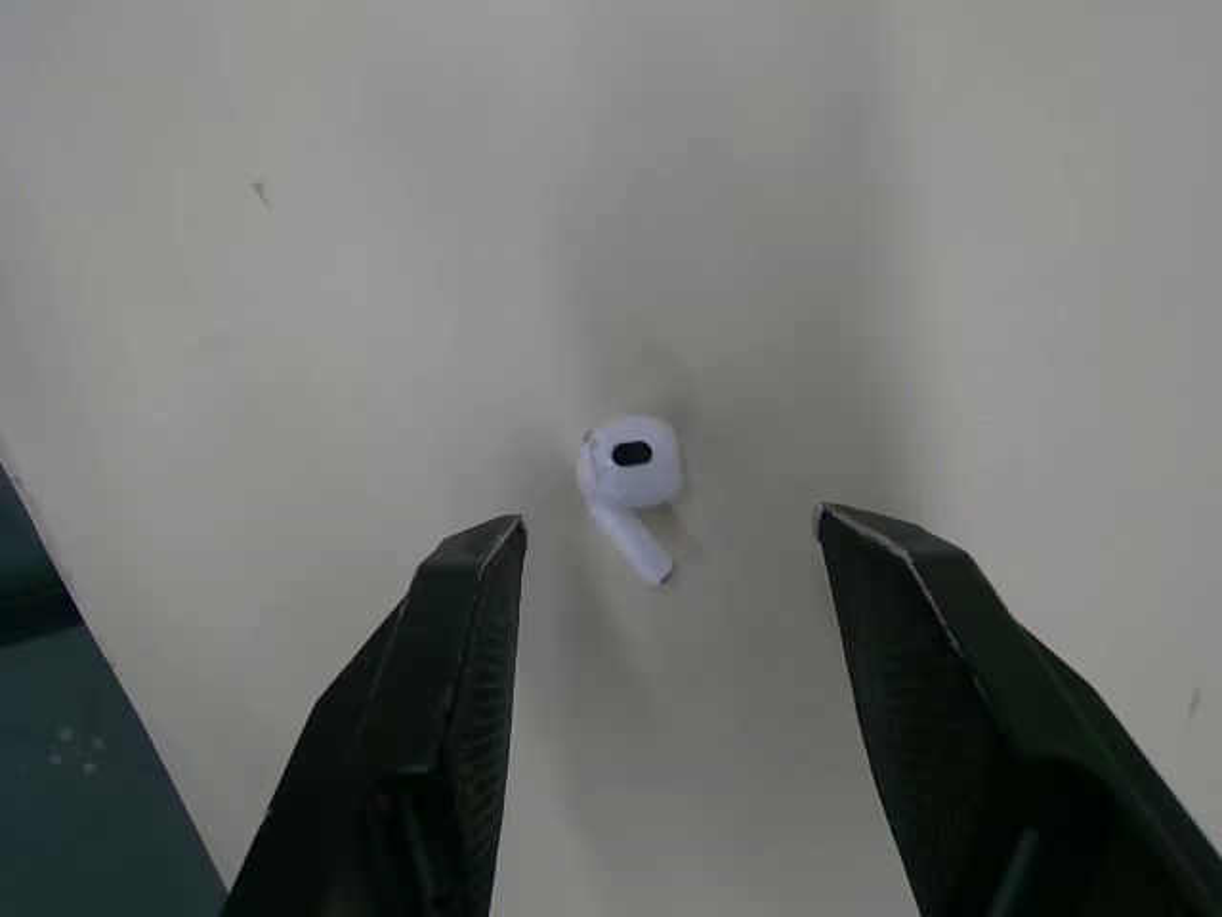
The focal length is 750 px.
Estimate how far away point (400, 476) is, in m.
0.116
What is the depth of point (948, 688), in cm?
6.6
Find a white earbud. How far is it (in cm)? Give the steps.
Pixel: (631, 469)
Edges: (630, 417), (630, 562)
Size in pixels = 562 - 417 = 145 px
Physical size ~ 2.3 cm
Depth = focal length * physical size / size in pixels = 750 * 2.3 / 145 = 11.9 cm
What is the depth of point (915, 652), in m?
0.072
